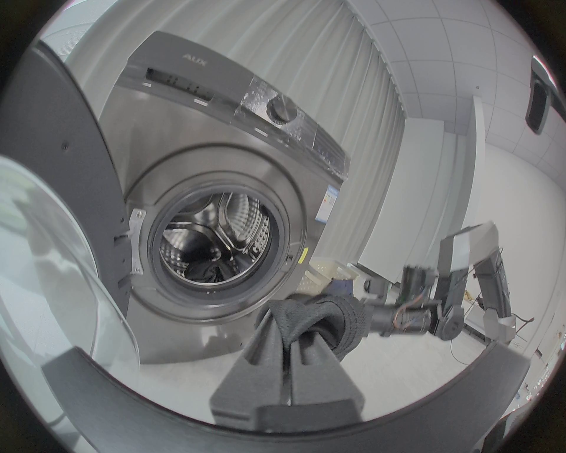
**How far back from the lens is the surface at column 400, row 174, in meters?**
2.02

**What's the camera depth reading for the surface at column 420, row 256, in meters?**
1.77

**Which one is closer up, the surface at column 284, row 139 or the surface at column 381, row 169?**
surface at column 284, row 139

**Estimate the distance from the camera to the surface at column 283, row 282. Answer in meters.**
0.47

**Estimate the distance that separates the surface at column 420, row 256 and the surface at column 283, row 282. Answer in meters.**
2.44

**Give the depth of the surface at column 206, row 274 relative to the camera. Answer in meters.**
0.43

